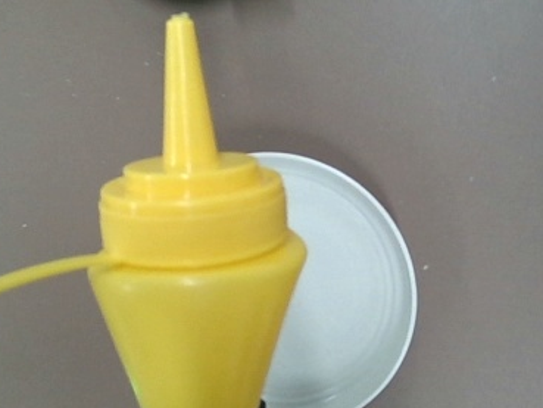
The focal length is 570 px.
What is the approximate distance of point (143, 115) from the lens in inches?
16.29

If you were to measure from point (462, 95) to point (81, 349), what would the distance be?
34.6cm

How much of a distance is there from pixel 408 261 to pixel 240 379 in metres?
0.289

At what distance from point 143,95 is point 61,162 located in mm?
85

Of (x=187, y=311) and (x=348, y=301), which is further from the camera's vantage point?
(x=348, y=301)

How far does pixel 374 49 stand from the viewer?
375mm

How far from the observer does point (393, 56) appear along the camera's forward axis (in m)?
0.373

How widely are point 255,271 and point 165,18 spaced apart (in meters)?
0.348

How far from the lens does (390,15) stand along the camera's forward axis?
370 mm

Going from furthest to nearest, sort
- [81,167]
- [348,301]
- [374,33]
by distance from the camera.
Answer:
[81,167] → [348,301] → [374,33]

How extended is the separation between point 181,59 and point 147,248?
34mm

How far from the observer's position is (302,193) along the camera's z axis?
0.388 meters

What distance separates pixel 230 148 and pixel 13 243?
0.648 feet

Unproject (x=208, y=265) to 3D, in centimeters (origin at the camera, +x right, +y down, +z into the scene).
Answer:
(-1.0, 1.0, 8.9)

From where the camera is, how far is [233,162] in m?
0.098

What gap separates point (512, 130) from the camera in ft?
1.199

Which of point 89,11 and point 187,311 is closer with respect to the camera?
point 187,311

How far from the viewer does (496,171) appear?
371 millimetres

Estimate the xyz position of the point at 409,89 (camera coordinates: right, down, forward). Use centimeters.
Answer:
(9.0, -7.4, 37.4)

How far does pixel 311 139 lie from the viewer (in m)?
0.391

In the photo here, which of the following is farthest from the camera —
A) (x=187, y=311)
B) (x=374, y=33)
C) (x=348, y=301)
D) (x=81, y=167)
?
(x=81, y=167)

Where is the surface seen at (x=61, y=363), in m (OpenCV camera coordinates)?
(-0.174, 0.131, 0.462)
